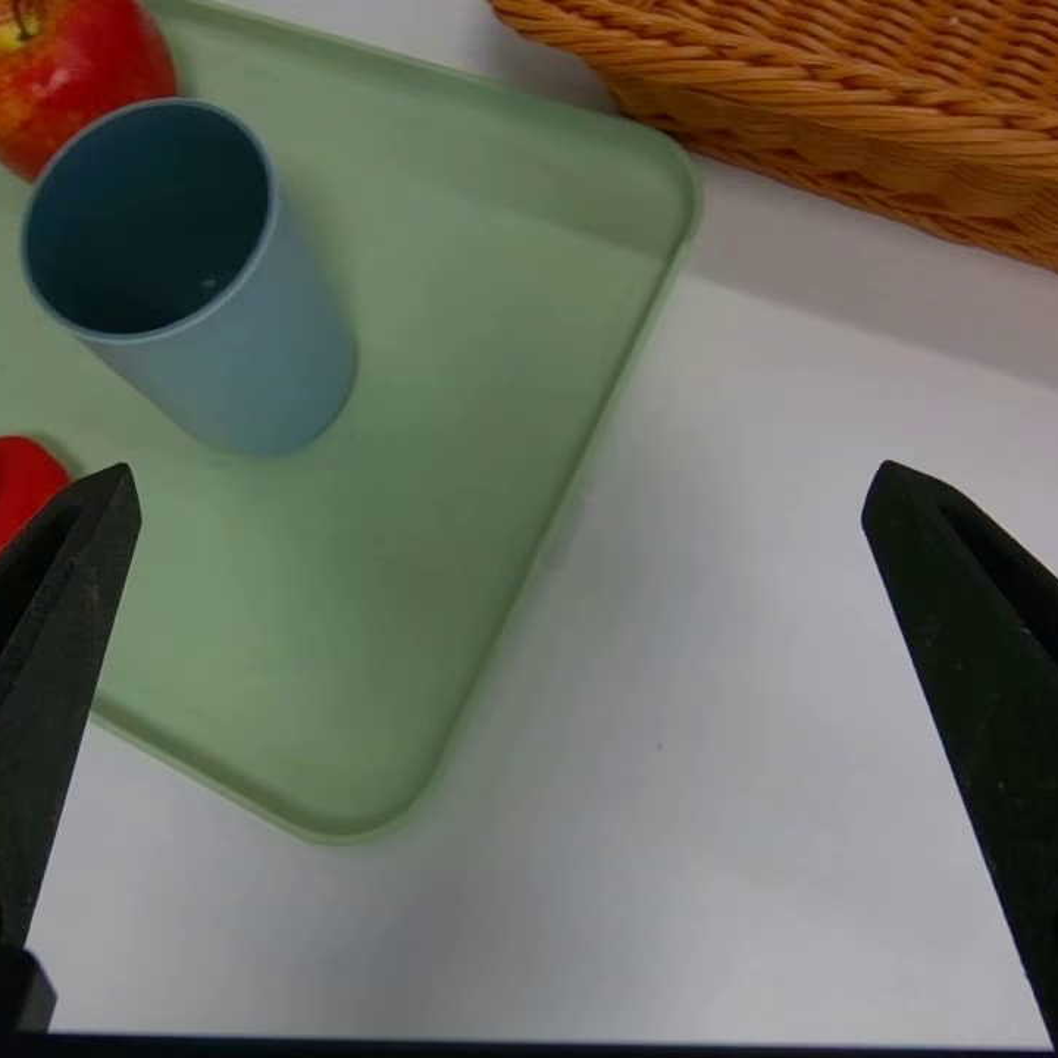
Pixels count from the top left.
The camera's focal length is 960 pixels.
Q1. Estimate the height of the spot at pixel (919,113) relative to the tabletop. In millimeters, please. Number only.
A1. 88

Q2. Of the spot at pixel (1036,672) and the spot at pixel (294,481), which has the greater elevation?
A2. spot at pixel (1036,672)

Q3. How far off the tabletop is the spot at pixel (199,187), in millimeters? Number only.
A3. 79

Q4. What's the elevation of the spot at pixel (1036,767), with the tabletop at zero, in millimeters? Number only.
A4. 217

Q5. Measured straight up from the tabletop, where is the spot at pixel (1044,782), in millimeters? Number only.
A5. 218

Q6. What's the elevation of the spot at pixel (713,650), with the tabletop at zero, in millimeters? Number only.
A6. 0

